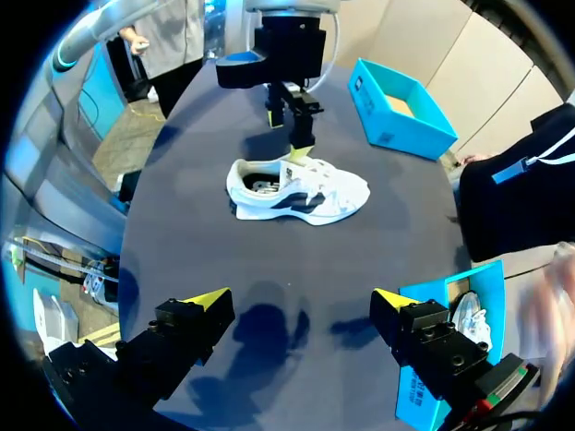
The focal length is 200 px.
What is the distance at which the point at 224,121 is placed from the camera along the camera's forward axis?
49.7 centimetres

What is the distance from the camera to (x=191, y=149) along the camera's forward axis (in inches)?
17.76

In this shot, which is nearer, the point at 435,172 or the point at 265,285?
the point at 265,285

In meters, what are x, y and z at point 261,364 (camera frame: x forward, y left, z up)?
(0.284, 0.055, -0.276)

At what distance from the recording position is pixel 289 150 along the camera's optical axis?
47.0 cm

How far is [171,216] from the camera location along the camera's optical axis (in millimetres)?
378

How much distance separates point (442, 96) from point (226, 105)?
2336mm

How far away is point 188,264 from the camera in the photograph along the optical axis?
345mm

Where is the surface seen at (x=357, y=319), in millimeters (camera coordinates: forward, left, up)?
(331, -138, -209)

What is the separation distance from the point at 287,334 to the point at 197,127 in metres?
0.570

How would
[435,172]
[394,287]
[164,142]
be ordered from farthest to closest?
[435,172], [164,142], [394,287]

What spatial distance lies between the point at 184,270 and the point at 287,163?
0.940ft

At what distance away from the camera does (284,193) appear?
31.8 cm

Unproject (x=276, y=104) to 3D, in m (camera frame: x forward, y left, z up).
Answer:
(0.271, 0.020, 0.175)

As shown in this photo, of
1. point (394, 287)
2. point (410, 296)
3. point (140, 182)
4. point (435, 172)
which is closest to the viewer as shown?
point (410, 296)

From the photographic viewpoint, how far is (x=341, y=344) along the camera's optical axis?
12.15 inches

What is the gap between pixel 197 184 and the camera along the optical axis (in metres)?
0.413

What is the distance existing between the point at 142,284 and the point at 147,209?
173mm

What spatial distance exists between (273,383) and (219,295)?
324mm

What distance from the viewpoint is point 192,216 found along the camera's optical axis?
38.3 cm

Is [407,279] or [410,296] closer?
[410,296]

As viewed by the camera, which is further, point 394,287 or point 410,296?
point 394,287

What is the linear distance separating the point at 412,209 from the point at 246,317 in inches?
18.70
